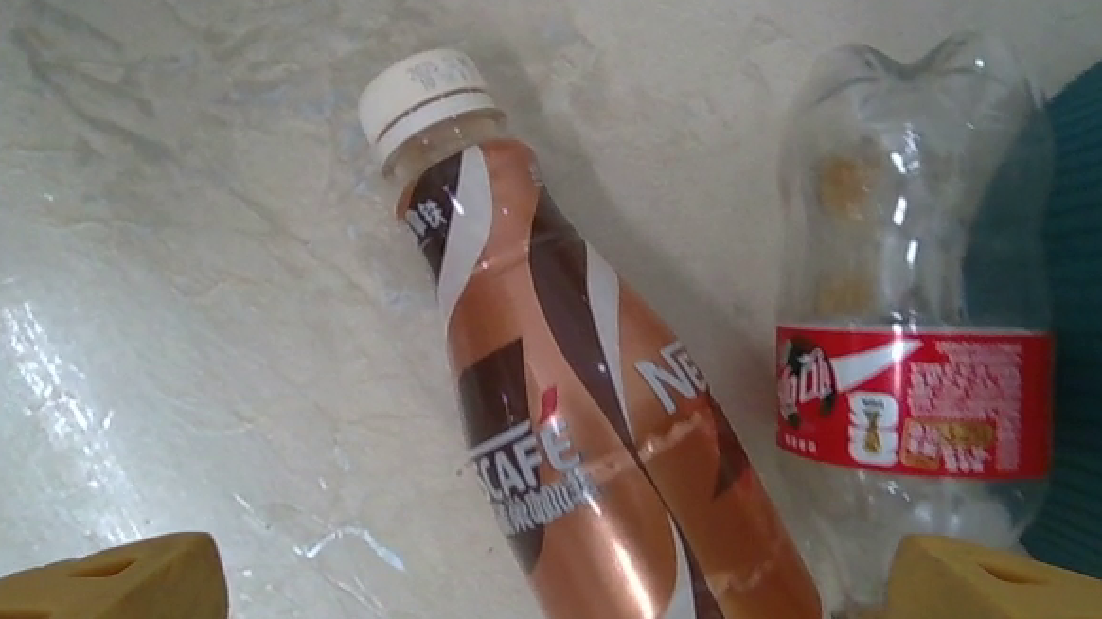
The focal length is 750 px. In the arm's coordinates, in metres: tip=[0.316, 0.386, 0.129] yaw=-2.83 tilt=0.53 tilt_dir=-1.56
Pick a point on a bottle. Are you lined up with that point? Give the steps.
Bottle: at (637, 517)
Where the gripper would land: (506, 471)
Error right in the image ≈ 0.026 m
Error up in the image ≈ -0.008 m
Image right, in the arm's axes = (cos(yaw), sin(yaw)) = (cos(-2.83), sin(-2.83)) = (-0.952, -0.307)
Image up, in the arm's axes = (-sin(yaw), cos(yaw)) = (0.307, -0.952)
Move = error right × image right + error up × image up = 0.026 × (-0.952, -0.307) + (-0.008) × (0.307, -0.952) = (-0.027, 0.000) m
New position = tip + move = (0.316, 0.386) + (-0.027, 0.000) = (0.289, 0.386) m
Distance to move = √((-0.027)² + 0.000²) = 0.027 m
Lined up (within 0.02 m)? 0.027 ≥ 0.02, so no
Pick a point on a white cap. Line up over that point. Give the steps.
White cap: at (434, 86)
Where the gripper would land: (506, 471)
Error right in the image ≈ -0.016 m
Error up in the image ≈ 0.085 m
Image right, in the arm's axes = (cos(yaw), sin(yaw)) = (cos(-2.83), sin(-2.83)) = (-0.952, -0.307)
Image up, in the arm's axes = (-sin(yaw), cos(yaw)) = (0.307, -0.952)
Move = error right × image right + error up × image up = -0.016 × (-0.952, -0.307) + 0.085 × (0.307, -0.952) = (0.041, -0.076) m
New position = tip + move = (0.316, 0.386) + (0.041, -0.076) = (0.357, 0.310) m
Distance to move = √(0.041² + (-0.076)²) = 0.086 m
Lined up already (within 0.02 m)? 0.086 ≥ 0.02, so no
